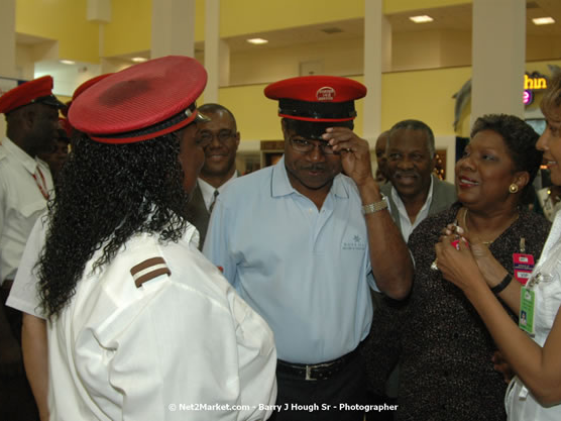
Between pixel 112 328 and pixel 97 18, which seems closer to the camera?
pixel 112 328

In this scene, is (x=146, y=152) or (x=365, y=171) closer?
(x=146, y=152)

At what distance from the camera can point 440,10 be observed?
10813 millimetres

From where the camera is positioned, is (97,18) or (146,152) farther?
(97,18)

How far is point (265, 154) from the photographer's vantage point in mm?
12239

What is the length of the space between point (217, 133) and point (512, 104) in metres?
2.19

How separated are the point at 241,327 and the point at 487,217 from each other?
134 centimetres

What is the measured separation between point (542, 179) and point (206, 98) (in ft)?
26.3

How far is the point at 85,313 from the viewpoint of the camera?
1.17 m

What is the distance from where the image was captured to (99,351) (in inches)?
45.6

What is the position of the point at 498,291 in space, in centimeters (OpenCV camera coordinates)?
(74, 27, 183)

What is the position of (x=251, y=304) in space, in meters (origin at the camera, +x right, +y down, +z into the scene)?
(-0.11, 0.37, 2.16)

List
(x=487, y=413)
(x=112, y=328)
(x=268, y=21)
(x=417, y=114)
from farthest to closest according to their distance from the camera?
(x=268, y=21)
(x=417, y=114)
(x=487, y=413)
(x=112, y=328)

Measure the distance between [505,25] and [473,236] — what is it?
2510mm

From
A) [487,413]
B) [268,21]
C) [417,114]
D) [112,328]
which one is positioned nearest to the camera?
[112,328]

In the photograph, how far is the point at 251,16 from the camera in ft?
41.7

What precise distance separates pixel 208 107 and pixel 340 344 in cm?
220

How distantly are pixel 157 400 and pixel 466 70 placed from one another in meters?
10.4

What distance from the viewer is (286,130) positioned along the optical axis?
89.6 inches

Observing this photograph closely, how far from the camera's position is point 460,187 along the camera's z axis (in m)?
2.22

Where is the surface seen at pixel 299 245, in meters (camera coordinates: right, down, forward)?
(0.07, 0.14, 2.15)

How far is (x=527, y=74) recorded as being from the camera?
32.2 ft

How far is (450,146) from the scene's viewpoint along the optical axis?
33.3 feet
